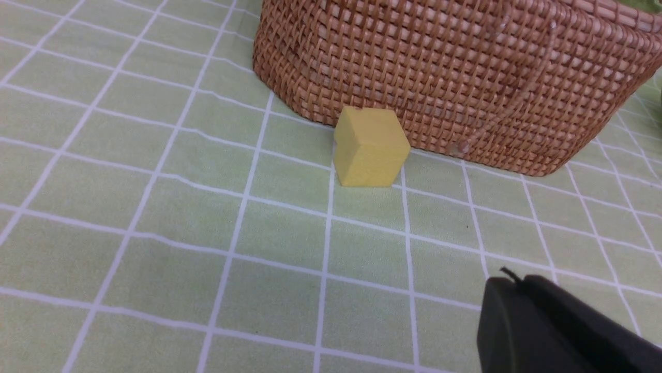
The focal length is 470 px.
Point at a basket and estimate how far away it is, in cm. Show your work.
Pixel: (465, 77)
Edge pixels: (270, 88), (637, 88)
Size in the image = 637 - 270 = 367 px
True size ≈ 23.1 cm
Depth = focal length · true size / size in the image = 470 · 23.1 / 367 = 29.6 cm
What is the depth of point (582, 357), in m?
0.09
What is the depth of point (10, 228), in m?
0.19
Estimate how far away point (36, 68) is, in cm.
25.8
